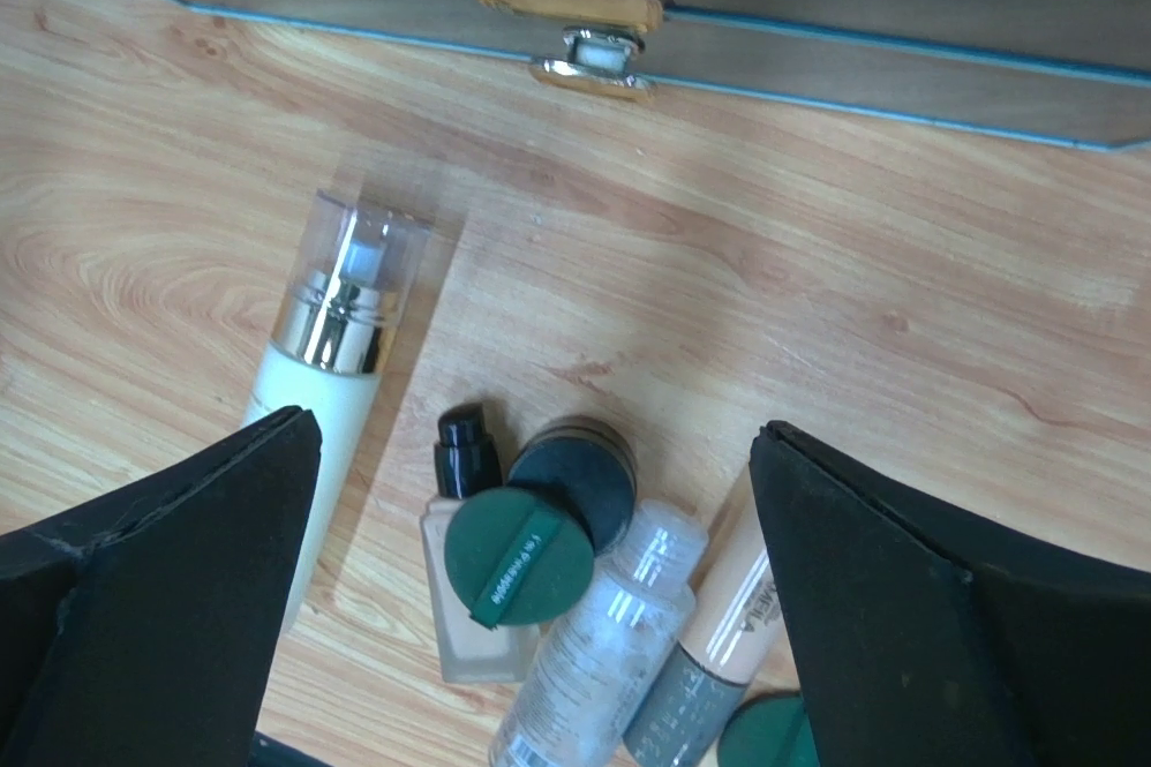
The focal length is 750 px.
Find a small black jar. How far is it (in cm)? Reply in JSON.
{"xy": [578, 465], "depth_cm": 25.1}
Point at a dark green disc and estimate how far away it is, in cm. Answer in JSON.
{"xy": [523, 556], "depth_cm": 24.8}
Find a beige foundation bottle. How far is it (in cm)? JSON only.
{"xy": [469, 651], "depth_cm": 27.1}
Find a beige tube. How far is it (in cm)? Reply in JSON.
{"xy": [724, 602], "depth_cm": 25.7}
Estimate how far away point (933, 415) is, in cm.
26.2
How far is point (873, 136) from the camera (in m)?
0.25
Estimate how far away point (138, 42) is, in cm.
29.1
